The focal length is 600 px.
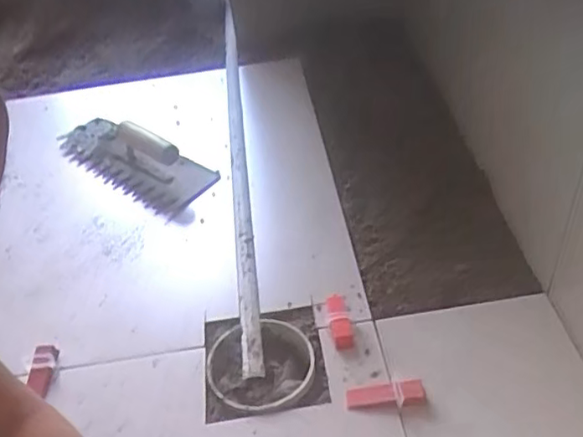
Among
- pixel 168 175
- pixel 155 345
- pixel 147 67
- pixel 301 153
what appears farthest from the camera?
pixel 147 67

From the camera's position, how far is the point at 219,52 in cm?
104.6

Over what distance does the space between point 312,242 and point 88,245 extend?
542 millimetres

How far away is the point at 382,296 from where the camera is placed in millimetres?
679

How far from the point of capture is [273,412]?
0.577 m

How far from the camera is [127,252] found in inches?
29.64

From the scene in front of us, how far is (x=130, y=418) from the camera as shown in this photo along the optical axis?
0.587 m

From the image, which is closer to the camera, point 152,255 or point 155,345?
point 155,345

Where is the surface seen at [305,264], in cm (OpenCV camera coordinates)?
(2.9, 9.9, 128.5)

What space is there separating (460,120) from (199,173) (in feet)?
1.174

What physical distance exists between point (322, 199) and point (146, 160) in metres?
0.347

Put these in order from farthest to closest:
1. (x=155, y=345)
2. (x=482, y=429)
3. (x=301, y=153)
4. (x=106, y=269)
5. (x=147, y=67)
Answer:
(x=147, y=67) → (x=301, y=153) → (x=106, y=269) → (x=155, y=345) → (x=482, y=429)

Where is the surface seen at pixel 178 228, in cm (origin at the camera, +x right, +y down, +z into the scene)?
(-14.4, 1.3, 77.2)

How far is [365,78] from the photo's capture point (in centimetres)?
65.6

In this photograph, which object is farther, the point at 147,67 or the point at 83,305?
the point at 147,67

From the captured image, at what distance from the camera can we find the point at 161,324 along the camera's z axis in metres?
0.662

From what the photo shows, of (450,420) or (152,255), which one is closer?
(450,420)

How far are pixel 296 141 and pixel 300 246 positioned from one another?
30.7 centimetres

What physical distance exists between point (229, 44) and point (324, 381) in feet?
2.123

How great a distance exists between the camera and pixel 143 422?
0.580m

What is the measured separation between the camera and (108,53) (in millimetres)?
1256

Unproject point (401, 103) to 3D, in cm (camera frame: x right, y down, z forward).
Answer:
(12.6, -13.1, 68.8)

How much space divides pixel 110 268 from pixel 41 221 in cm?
14.4
